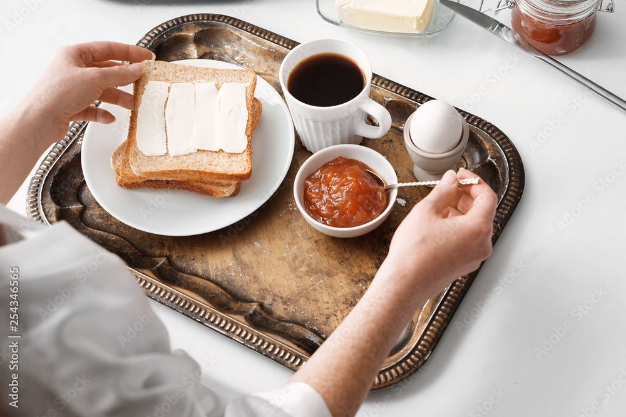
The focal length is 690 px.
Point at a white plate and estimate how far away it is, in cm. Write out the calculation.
Location: (184, 202)
Edge pixels: (92, 192), (293, 151)
Apparent size = sqrt((293 - 92)^2 + (192 - 151)^2) = 205 px
Physical size ≈ 19.5 cm
Distance from the camera = focal length * physical size / apparent size = 690 * 19.5 / 205 = 65.6 cm
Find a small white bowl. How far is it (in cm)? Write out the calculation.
Location: (351, 154)
Edge pixels: (296, 200), (394, 170)
Apparent size = sqrt((394 - 296)^2 + (200 - 170)^2) = 102 px
Physical size ≈ 9.3 cm
Distance from the camera = focal length * physical size / apparent size = 690 * 9.3 / 102 = 62.9 cm
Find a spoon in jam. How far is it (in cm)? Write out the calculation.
Location: (417, 183)
Edge pixels: (365, 170), (477, 182)
Apparent size = sqrt((477 - 365)^2 + (182 - 170)^2) = 113 px
Physical size ≈ 9.7 cm
Distance from the camera = focal length * physical size / apparent size = 690 * 9.7 / 113 = 59.2 cm
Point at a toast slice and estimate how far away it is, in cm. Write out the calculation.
Location: (174, 184)
Edge pixels: (116, 180), (253, 130)
Apparent size = sqrt((253 - 116)^2 + (180 - 130)^2) = 146 px
Physical size ≈ 13.9 cm
Distance from the camera = focal length * physical size / apparent size = 690 * 13.9 / 146 = 65.7 cm
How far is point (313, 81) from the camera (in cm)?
64.9
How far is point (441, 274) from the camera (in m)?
0.543
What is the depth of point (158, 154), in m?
0.652
